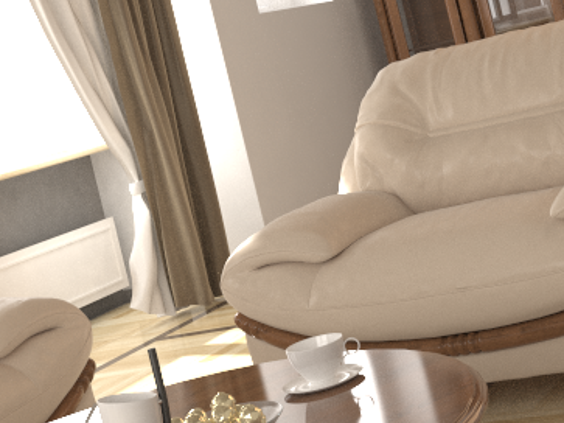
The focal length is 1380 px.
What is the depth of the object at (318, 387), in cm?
247.1
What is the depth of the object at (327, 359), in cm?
246.8
